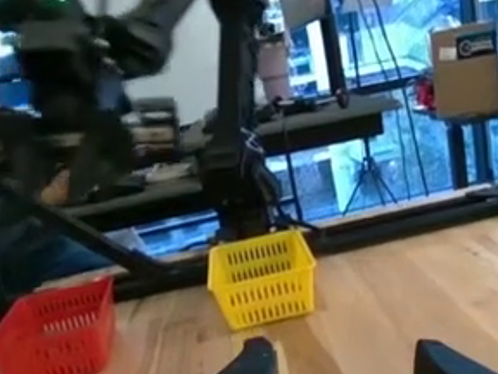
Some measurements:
1. In photo terms, if a rope tied to the small orange slotted plastic tray @ column 45, row 347 is pulled leftwards, does the small orange slotted plastic tray @ column 45, row 347 move away from the centre or toward the centre?
away from the centre
2. Does the left half of the photo contain more or less of the small orange slotted plastic tray @ column 45, row 347 than the right half?
more
